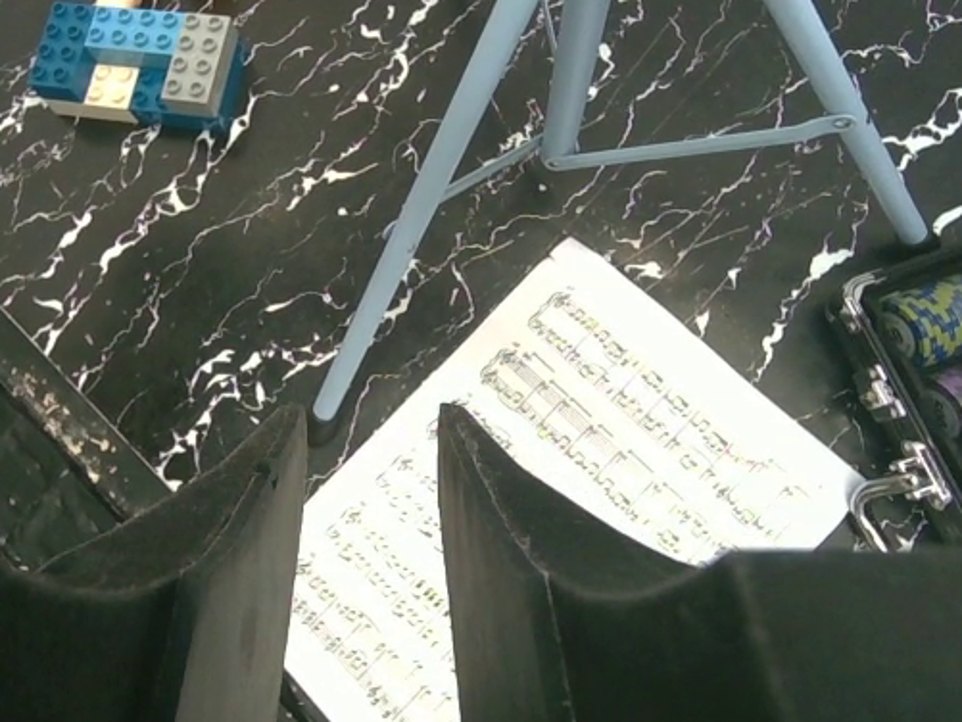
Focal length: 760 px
In the camera's view, which direction should the gripper travel to get farther from the blue brick @ [127, 35], right or left?
A. right
B. left
A
If this image were spun half a turn, would the gripper appear right of the blue brick @ [127, 35]?
A. no
B. yes
A
